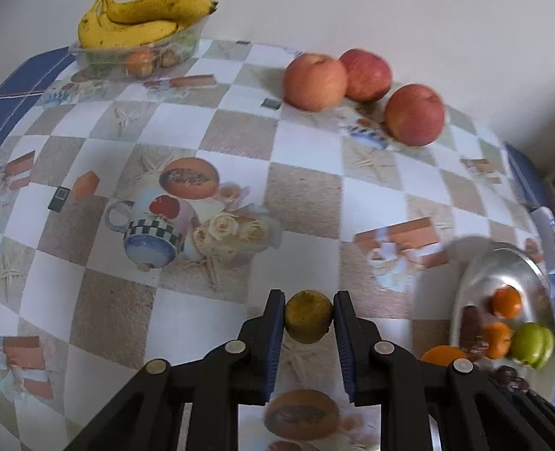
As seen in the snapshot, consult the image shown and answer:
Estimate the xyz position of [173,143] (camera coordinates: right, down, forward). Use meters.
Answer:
(-0.099, -0.076, 0.224)

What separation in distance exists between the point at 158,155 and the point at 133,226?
71 mm

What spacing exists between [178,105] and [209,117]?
43 millimetres

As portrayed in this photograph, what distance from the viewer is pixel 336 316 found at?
0.358 feet

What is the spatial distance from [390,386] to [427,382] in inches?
0.60

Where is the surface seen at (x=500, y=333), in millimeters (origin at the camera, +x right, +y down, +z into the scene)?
(202, 101, 161)

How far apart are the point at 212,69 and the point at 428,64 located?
0.337 metres

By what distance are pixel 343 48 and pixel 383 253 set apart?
1.073ft

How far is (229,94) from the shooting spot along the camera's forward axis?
27.0 cm

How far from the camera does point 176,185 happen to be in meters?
0.207

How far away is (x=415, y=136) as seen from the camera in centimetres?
26.1

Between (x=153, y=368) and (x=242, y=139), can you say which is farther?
(x=242, y=139)

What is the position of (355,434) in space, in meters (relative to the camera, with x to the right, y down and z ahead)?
(0.052, 0.153, 0.139)

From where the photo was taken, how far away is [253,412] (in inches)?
5.58

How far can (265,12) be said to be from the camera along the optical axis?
296 millimetres

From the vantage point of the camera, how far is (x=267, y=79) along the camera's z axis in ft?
0.990

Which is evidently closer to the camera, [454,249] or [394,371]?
[394,371]

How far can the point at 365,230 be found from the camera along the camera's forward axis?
0.706 ft

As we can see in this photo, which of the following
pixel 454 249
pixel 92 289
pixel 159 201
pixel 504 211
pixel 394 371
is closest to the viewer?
pixel 394 371

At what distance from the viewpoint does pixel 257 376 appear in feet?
0.237

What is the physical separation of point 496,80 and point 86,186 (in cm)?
61.2

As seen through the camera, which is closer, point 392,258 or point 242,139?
point 392,258

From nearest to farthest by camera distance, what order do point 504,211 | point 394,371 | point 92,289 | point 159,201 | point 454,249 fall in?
1. point 394,371
2. point 92,289
3. point 159,201
4. point 454,249
5. point 504,211
